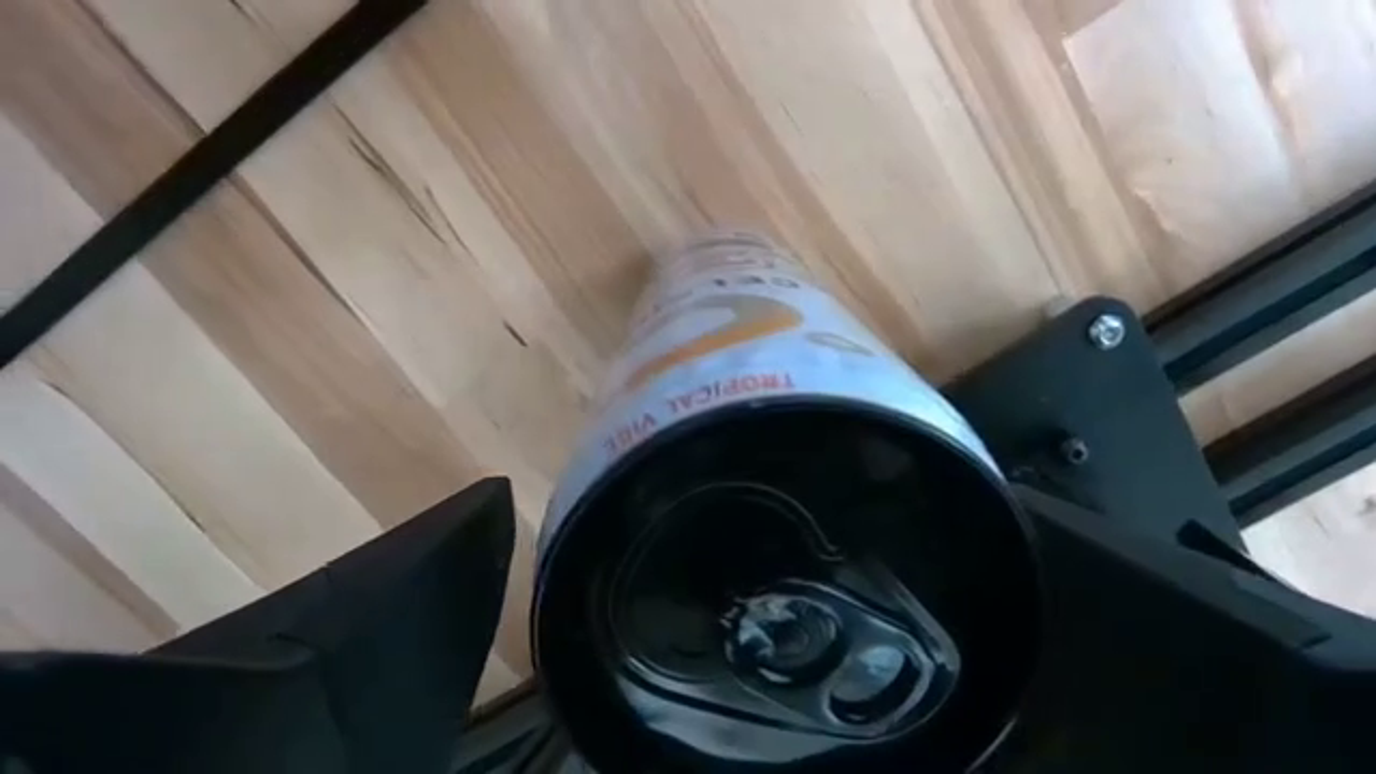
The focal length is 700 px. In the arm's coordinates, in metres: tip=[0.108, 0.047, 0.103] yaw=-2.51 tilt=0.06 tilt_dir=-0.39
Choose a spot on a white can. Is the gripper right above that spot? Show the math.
White can: at (777, 495)
Spot straight below the gripper: (768, 506)
Error right in the picture ~ -0.001 m
Error up in the picture ~ 0.018 m
Picture right, in the arm's axes = (cos(yaw), sin(yaw)) = (cos(-2.51), sin(-2.51)) = (-0.807, -0.590)
Picture up, in the arm's axes = (-sin(yaw), cos(yaw)) = (0.590, -0.807)
Move = error right * picture right + error up * picture up = -0.001 * (-0.807, -0.590) + 0.018 * (0.590, -0.807) = (0.011, -0.014) m
Goal = tip + move = (0.108, 0.047) + (0.011, -0.014) = (0.119, 0.033) m
Length of the move = sqrt(0.011**2 + (-0.014)**2) = 0.018 m
Lined up (within 0.02 m)? 0.018 < 0.02, so yes
